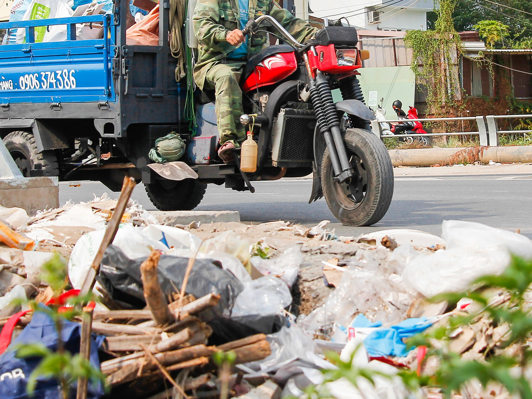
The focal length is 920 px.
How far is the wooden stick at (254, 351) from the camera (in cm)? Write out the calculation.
Edge pixels: (235, 357), (270, 347)
Real size ~ 12.0 cm
Size in pixels = sqrt((270 - 235)**2 + (357 - 347)**2) = 36 px
Depth = focal length * real size / size in pixels = 920 * 12.0 / 36 = 306.7 cm
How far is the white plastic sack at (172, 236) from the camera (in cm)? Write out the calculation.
Edge pixels: (142, 231), (200, 244)
Real size ~ 30.4 cm
Size in pixels = sqrt((200 - 142)**2 + (244 - 231)**2) = 59 px
Depth = focal length * real size / size in pixels = 920 * 30.4 / 59 = 474.0 cm
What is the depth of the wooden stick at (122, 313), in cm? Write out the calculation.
Edge pixels: (92, 314), (151, 315)
Real size ~ 20.3 cm
Size in pixels = sqrt((151 - 92)**2 + (315 - 314)**2) = 59 px
Depth = focal length * real size / size in pixels = 920 * 20.3 / 59 = 316.5 cm
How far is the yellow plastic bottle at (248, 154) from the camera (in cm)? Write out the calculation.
Edge pixels: (249, 131), (248, 172)
Real size ~ 31.4 cm
Size in pixels = sqrt((249 - 248)**2 + (172 - 131)**2) = 41 px
Depth = focal length * real size / size in pixels = 920 * 31.4 / 41 = 704.6 cm
